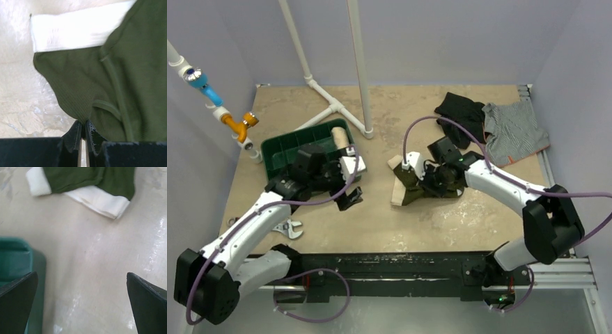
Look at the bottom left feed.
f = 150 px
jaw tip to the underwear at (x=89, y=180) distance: 0.215m
